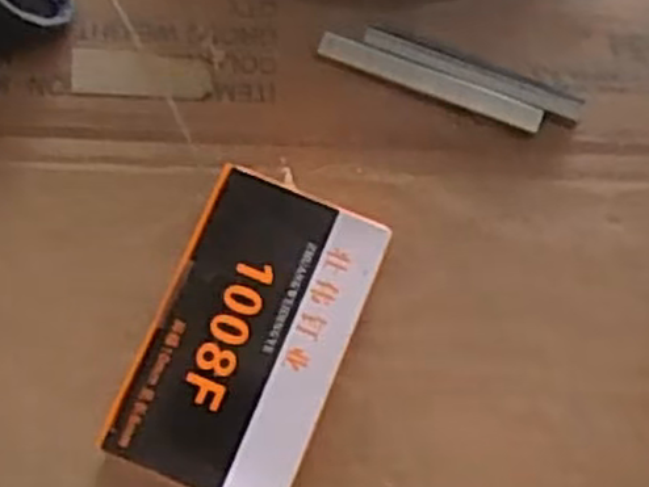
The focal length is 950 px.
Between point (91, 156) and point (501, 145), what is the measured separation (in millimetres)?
155

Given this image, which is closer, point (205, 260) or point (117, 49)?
point (205, 260)

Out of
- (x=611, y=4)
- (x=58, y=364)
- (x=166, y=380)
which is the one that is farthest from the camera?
(x=611, y=4)

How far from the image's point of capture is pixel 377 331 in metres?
0.344

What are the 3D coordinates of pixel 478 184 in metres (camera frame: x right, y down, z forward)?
(0.058, -0.022, 0.360)

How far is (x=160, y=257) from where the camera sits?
353mm

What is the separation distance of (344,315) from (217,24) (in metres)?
0.132

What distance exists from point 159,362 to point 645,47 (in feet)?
0.739

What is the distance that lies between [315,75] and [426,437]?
14.1cm

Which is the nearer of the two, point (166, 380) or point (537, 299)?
point (166, 380)

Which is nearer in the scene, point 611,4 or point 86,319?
point 86,319

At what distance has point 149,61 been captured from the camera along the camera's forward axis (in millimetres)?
367

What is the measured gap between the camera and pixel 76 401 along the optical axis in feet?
1.089

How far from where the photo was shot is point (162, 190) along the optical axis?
0.358 metres

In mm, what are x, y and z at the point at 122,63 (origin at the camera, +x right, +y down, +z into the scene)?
(-78, -69, 366)

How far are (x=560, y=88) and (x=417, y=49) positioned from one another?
0.058 metres

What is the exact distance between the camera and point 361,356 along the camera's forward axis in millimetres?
342

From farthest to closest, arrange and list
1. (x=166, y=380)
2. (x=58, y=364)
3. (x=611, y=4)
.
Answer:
(x=611, y=4), (x=58, y=364), (x=166, y=380)

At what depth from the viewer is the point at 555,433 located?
13.28 inches

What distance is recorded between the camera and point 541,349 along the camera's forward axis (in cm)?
34.6

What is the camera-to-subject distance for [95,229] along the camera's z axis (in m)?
0.352

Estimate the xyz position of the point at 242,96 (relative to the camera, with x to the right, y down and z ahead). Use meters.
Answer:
(-0.032, -0.057, 0.365)

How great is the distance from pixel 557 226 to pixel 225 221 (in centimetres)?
12.6
